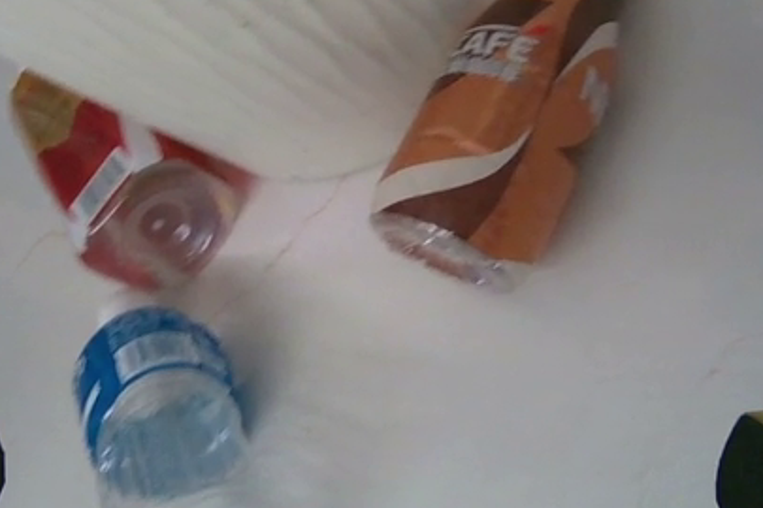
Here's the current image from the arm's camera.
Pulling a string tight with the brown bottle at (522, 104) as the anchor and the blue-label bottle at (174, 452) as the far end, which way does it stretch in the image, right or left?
Left
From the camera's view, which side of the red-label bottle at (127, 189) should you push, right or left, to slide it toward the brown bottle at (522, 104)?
Left
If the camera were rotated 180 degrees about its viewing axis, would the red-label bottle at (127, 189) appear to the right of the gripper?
Yes
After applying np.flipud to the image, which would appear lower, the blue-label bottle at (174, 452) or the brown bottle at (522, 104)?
The brown bottle
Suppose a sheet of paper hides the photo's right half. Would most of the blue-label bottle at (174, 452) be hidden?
No
